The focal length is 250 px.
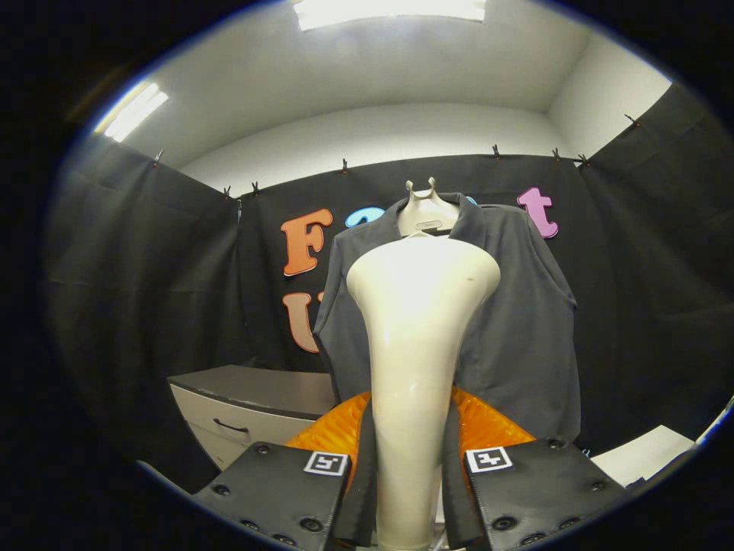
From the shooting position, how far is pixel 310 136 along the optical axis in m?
1.892

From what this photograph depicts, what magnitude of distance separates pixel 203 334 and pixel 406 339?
1242 millimetres

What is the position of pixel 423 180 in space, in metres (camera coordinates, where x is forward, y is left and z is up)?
(1.215, -0.278, 0.576)

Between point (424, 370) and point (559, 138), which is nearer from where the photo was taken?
point (424, 370)

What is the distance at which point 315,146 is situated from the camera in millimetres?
1849

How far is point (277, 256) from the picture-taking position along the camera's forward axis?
1370 millimetres

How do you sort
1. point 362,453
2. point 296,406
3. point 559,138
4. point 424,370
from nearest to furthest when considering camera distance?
1. point 362,453
2. point 424,370
3. point 296,406
4. point 559,138

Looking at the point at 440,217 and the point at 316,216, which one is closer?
the point at 440,217

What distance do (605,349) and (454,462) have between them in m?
1.405

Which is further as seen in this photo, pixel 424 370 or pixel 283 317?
pixel 283 317

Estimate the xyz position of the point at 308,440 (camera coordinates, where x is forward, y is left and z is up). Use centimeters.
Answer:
(7.9, 2.8, -7.6)

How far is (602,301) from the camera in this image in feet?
2.758

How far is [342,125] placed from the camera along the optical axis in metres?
1.849

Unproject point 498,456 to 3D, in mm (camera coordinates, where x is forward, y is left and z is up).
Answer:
(52, -39, -68)

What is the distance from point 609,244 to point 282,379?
1.604m

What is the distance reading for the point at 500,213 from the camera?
0.497 meters

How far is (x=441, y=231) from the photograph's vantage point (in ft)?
1.693

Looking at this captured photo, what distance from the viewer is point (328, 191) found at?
1.359 m

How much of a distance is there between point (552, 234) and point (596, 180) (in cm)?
54.1

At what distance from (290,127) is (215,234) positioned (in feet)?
5.198

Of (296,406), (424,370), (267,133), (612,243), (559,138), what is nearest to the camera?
(424,370)

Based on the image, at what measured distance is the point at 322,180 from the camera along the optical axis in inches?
54.69

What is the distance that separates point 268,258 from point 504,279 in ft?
4.213
